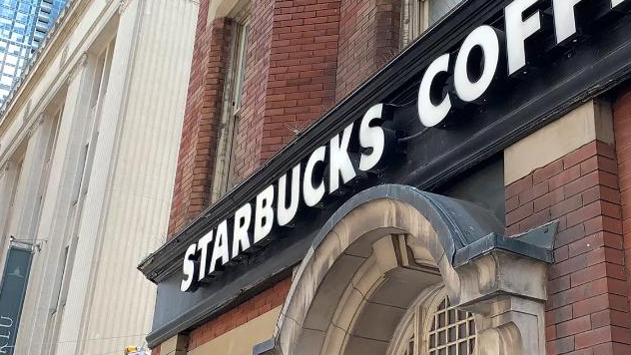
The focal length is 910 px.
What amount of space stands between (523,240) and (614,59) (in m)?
1.16

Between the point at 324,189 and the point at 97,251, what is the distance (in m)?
16.3

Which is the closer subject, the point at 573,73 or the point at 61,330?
the point at 573,73

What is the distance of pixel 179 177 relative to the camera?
40.3ft

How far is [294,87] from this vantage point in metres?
9.59

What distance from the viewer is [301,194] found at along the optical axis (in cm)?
807

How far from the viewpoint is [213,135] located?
459 inches

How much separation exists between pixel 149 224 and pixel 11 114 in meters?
19.4

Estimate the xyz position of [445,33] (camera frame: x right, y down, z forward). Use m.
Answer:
(0.95, -1.05, 6.52)

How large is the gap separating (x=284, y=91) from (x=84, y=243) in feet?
50.8

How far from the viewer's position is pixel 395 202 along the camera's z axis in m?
6.06

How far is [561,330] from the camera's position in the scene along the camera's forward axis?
4.92 meters

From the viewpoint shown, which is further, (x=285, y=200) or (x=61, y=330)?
(x=61, y=330)

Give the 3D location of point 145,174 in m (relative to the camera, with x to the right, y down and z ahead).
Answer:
(-4.40, -0.10, 23.97)

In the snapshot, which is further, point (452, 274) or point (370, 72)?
point (370, 72)

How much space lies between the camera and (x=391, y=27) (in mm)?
8490

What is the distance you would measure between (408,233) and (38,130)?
31.6m

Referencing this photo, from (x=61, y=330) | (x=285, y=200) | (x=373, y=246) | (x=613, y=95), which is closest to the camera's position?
(x=613, y=95)

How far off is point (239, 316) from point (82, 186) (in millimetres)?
19480

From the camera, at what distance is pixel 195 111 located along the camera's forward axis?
40.4ft

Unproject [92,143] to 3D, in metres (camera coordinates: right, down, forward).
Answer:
(-6.67, -1.05, 27.83)

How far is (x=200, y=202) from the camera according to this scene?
11.4 meters

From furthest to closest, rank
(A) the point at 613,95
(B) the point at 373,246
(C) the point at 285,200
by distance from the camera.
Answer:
(C) the point at 285,200, (B) the point at 373,246, (A) the point at 613,95
